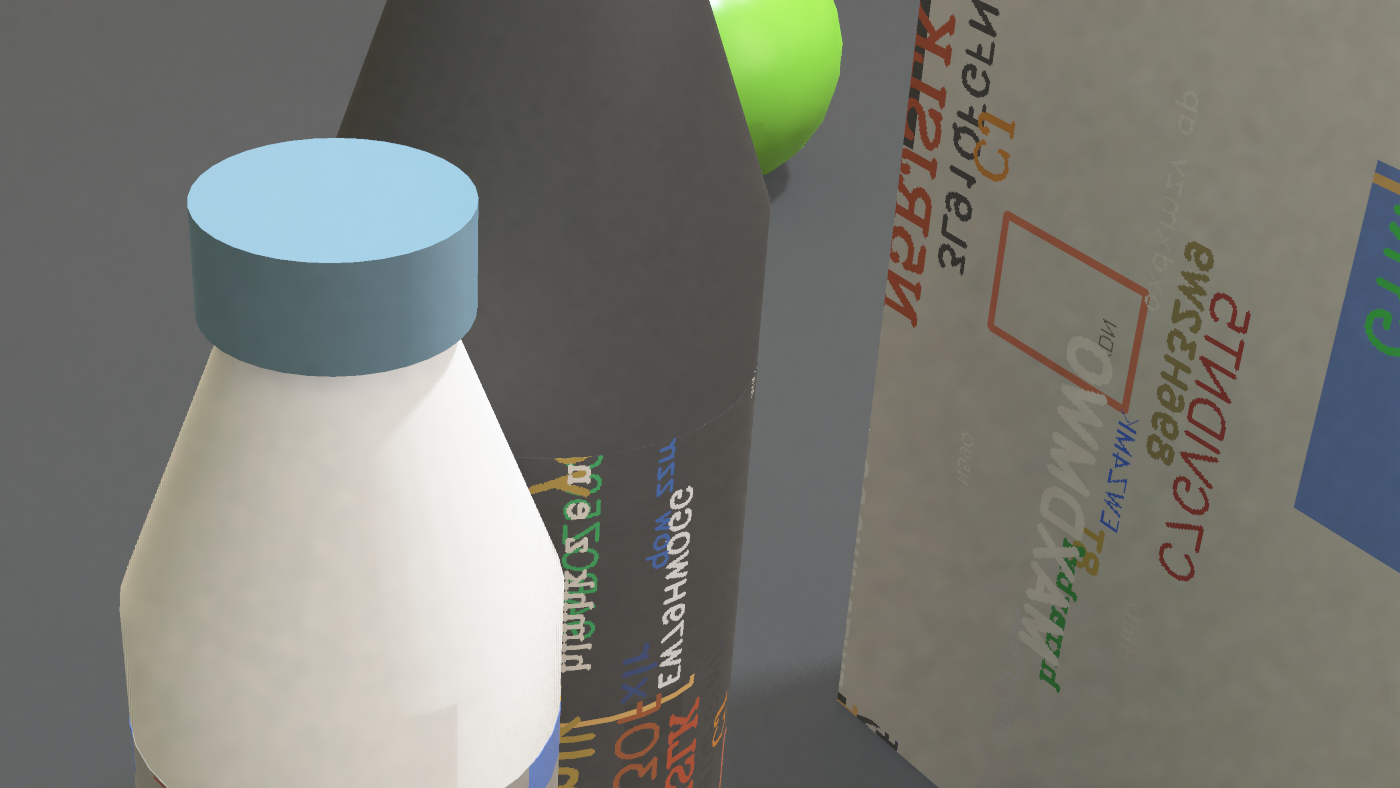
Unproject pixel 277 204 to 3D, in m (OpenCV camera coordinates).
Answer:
(-0.044, -0.020, 0.222)

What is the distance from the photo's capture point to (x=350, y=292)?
214 millimetres

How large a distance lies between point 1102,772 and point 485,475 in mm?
160

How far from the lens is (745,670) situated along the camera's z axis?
0.423 metres

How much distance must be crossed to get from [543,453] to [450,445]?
0.140 feet

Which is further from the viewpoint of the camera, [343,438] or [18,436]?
[18,436]

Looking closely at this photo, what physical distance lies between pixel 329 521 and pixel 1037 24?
0.492 feet

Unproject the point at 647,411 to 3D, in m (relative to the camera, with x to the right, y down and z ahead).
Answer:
(-0.007, 0.002, 0.273)

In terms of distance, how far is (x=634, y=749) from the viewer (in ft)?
0.991

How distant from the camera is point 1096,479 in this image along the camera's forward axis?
339mm

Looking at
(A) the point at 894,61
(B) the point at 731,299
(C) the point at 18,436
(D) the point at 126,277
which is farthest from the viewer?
(A) the point at 894,61

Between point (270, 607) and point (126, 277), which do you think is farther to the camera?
point (126, 277)

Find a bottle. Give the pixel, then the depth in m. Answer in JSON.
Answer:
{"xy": [341, 501], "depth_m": 0.224}

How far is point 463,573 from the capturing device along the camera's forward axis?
0.760 feet

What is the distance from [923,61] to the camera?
1.137ft

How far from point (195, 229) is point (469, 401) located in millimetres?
35

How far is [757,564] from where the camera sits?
45.5cm

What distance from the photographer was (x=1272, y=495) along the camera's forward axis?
30.9cm
